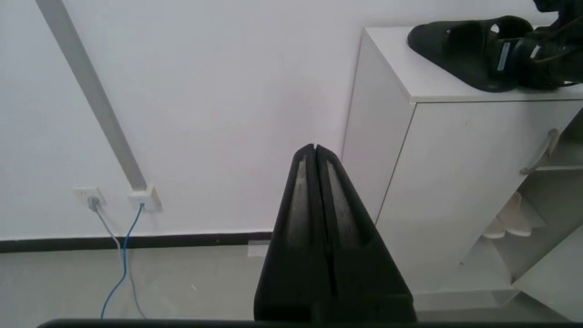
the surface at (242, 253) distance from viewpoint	105 centimeters.
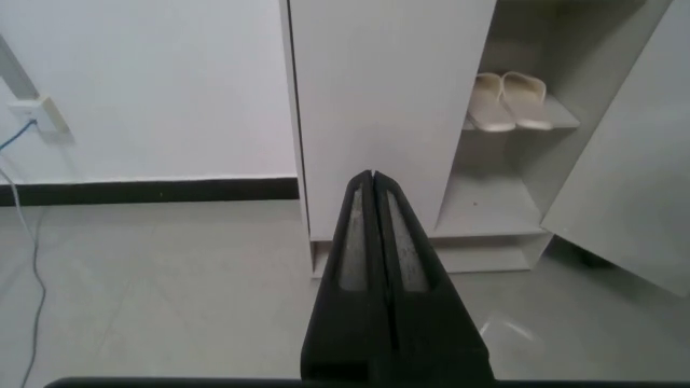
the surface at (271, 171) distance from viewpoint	90 centimeters.
